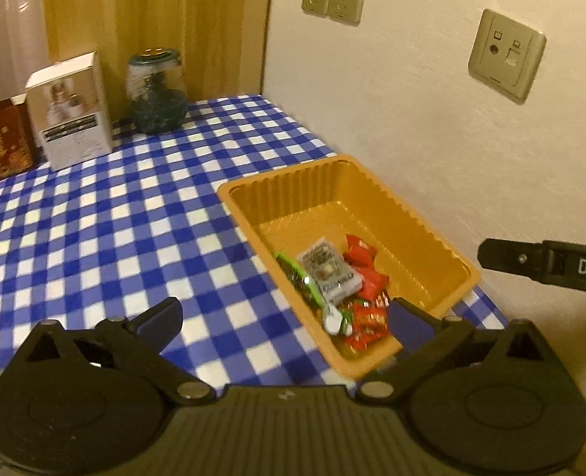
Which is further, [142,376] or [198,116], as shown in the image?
[198,116]

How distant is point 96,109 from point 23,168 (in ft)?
0.69

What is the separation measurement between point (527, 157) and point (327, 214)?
0.29m

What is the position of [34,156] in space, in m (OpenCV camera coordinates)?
(-0.518, -0.157, 0.455)

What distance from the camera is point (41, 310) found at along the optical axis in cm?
28.3

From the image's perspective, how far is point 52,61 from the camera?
411mm

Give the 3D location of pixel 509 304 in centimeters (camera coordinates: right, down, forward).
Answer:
(29.3, 9.3, 34.5)

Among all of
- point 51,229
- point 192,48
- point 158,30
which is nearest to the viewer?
point 51,229

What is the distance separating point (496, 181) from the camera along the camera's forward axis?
32.3 centimetres

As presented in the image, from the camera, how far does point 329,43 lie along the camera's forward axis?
0.49 meters

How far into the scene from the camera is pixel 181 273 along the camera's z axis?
14.01 inches

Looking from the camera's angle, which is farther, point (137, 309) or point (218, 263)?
point (218, 263)

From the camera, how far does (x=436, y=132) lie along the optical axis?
37.9cm

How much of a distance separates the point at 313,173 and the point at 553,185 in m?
0.32

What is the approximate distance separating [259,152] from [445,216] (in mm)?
337

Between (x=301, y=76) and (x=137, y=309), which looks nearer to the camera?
(x=137, y=309)

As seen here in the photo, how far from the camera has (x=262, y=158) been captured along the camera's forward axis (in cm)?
54.0

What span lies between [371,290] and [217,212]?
0.780 ft

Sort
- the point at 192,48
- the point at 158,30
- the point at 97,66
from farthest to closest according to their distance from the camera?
1. the point at 192,48
2. the point at 158,30
3. the point at 97,66

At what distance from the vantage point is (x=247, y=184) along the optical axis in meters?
0.39

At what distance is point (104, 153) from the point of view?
1.646 ft

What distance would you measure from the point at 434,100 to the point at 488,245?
0.931 feet

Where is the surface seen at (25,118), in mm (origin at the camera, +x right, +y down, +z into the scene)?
(-504, -220, 396)
